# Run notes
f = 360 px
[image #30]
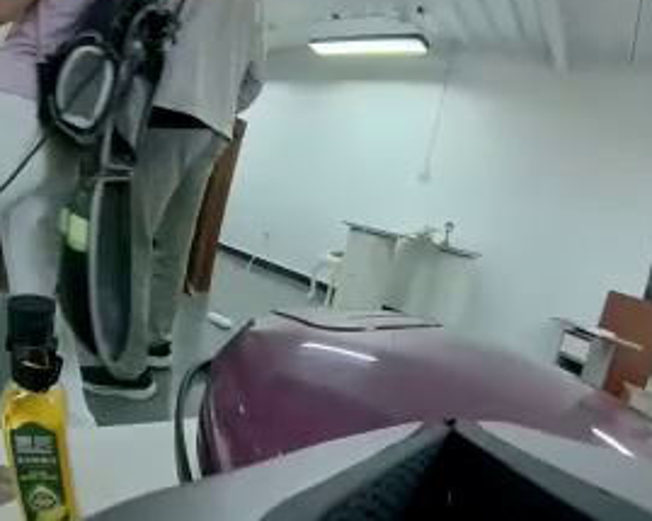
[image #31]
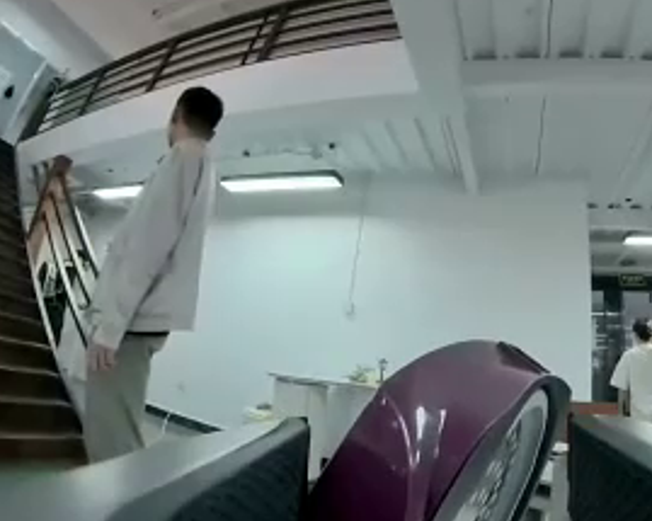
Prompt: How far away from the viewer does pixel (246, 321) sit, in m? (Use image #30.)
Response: ~2.46 meters

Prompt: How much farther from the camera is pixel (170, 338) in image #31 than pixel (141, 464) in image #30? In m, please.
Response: 3.53 meters

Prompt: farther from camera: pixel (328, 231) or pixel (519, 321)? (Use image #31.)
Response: pixel (328, 231)

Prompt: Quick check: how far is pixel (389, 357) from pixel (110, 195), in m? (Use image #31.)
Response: ~3.60 meters

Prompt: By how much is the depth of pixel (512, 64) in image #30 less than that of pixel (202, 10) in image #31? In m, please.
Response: 3.46 meters

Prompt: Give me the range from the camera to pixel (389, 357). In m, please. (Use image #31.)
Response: ~2.85 meters

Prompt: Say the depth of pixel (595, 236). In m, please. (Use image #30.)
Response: ~2.17 meters

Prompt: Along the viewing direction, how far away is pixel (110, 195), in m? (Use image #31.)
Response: ~4.20 meters

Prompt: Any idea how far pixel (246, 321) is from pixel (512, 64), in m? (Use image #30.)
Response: ~2.86 meters

